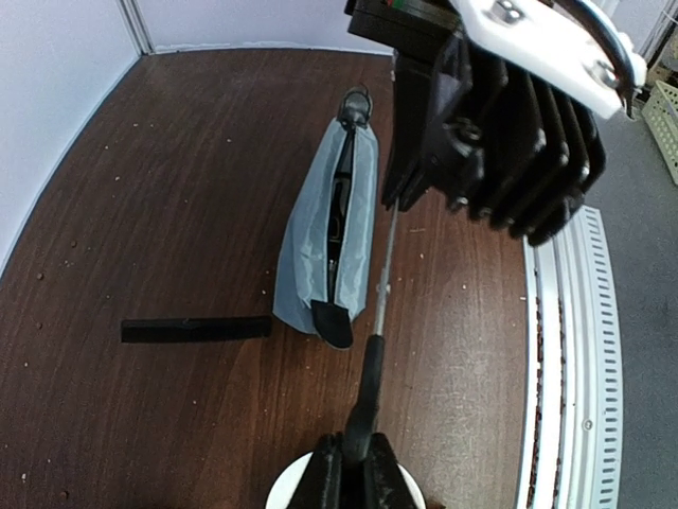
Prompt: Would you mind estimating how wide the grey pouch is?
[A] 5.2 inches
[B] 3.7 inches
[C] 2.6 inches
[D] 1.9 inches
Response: [C] 2.6 inches

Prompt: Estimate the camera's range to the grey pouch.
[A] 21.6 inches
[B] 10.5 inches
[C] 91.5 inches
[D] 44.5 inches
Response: [B] 10.5 inches

